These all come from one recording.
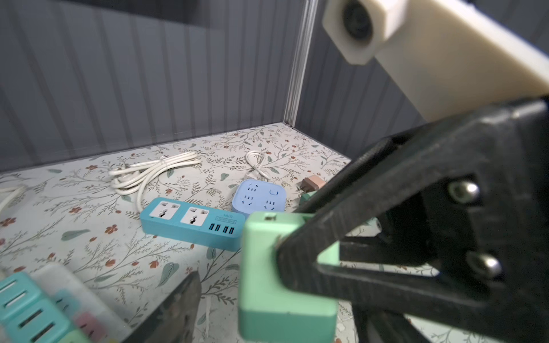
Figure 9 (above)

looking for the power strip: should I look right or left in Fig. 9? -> left
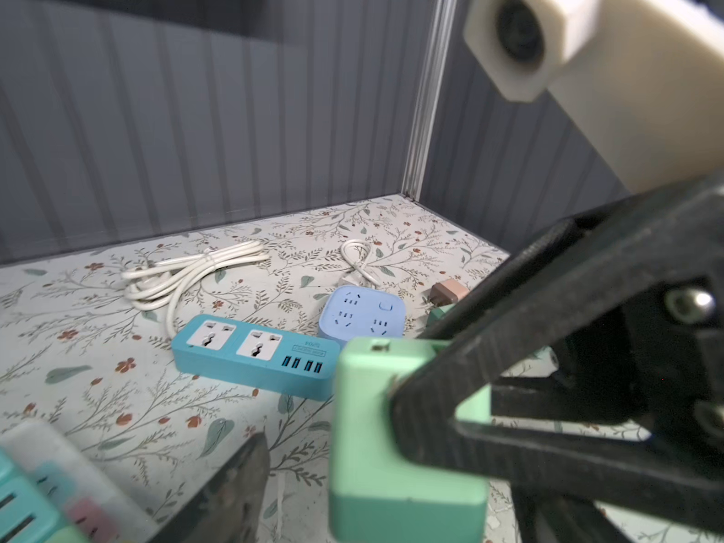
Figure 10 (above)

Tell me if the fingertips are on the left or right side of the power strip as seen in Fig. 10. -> right
